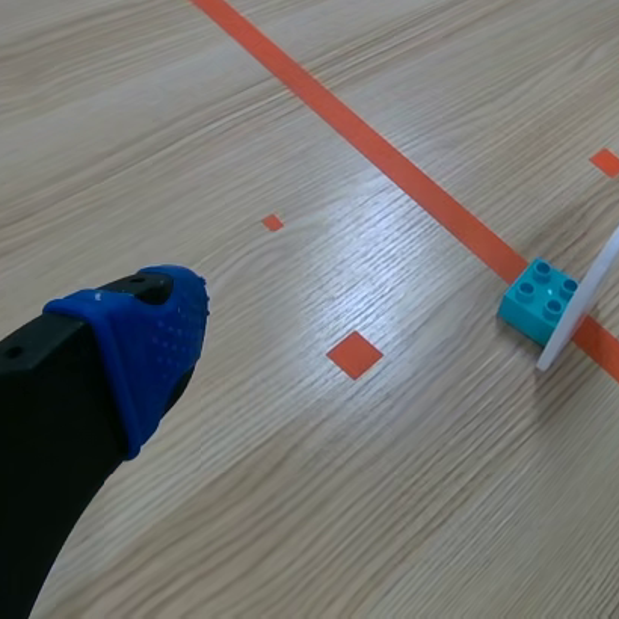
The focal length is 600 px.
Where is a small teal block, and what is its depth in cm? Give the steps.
Pixel: (533, 302)
Endpoints: (518, 329), (557, 269)
Span in pixels = √((557 − 518)² + (329 − 269)²) = 72 px
Actual span ≈ 3.6 cm
Depth = focal length × actual span ÷ span in pixels = 600 × 3.6 ÷ 72 = 30.0 cm
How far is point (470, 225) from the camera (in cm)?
34.1
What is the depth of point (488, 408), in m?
0.28
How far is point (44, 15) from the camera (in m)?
0.40
